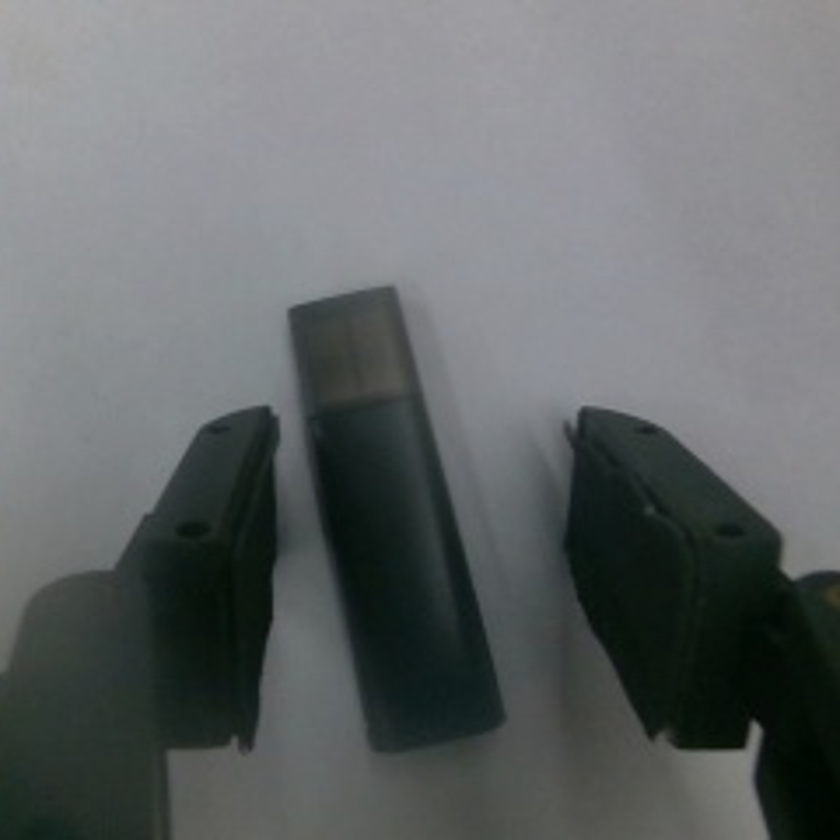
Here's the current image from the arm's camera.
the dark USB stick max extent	6 centimeters.
